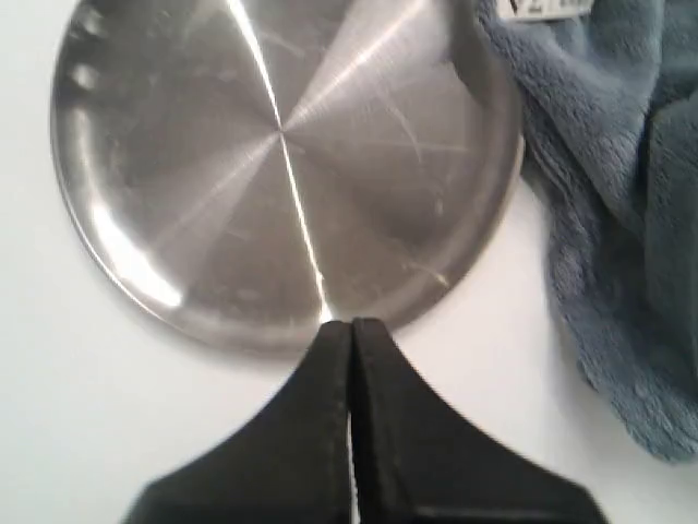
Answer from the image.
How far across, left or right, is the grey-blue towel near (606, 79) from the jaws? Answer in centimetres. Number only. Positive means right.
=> +11.1
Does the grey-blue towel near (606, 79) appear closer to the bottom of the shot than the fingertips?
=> no
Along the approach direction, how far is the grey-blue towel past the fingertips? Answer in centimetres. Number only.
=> 14.5
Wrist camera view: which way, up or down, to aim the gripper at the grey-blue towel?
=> up
